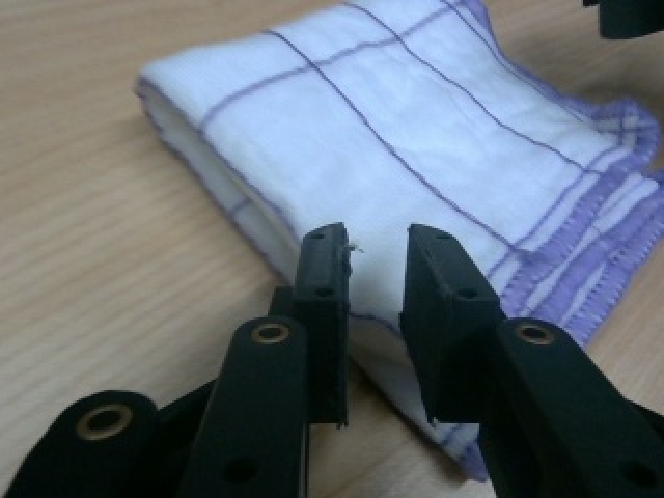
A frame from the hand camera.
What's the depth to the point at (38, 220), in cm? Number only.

13.0

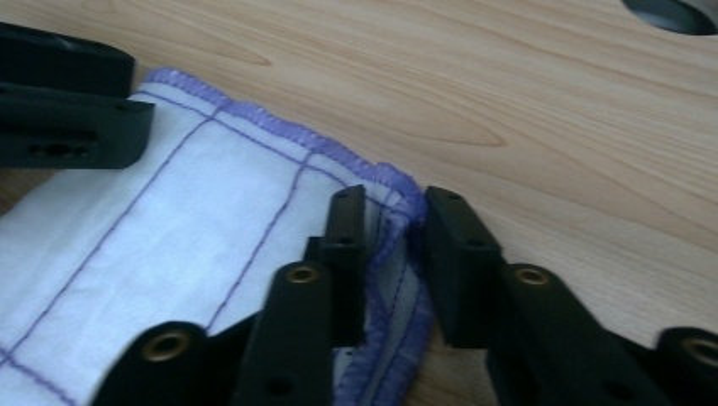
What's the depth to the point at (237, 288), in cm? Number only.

8.9

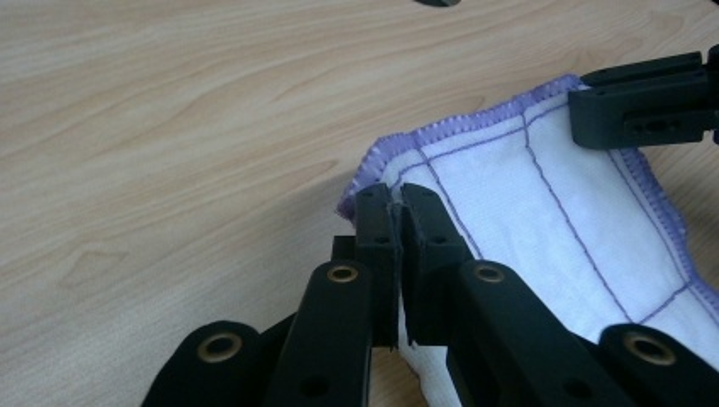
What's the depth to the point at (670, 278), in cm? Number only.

15.3

